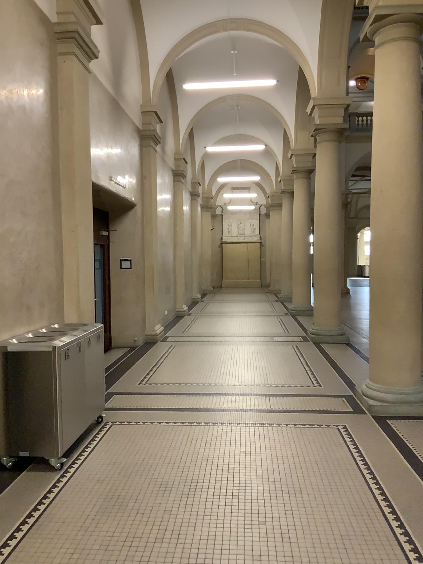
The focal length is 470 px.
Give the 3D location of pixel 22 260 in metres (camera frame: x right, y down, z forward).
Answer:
(-1.73, -0.14, 4.29)

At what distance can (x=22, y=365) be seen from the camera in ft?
12.2

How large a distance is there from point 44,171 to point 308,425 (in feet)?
12.1

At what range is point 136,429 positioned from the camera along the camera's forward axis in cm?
449

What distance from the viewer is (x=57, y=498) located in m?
3.25

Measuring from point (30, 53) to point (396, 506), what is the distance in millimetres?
4812

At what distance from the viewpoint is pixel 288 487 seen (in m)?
3.36

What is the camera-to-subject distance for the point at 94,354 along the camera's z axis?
439cm

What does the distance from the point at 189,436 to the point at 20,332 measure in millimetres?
1810

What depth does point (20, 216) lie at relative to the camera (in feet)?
13.9

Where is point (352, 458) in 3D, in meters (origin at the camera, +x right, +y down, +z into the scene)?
(1.15, 1.47, 3.79)

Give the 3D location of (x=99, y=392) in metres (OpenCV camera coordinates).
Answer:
(-1.07, 1.12, 4.51)

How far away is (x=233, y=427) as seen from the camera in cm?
452

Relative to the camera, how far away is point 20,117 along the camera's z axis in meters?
4.17

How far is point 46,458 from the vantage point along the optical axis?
377cm

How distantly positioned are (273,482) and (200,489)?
21.1 inches
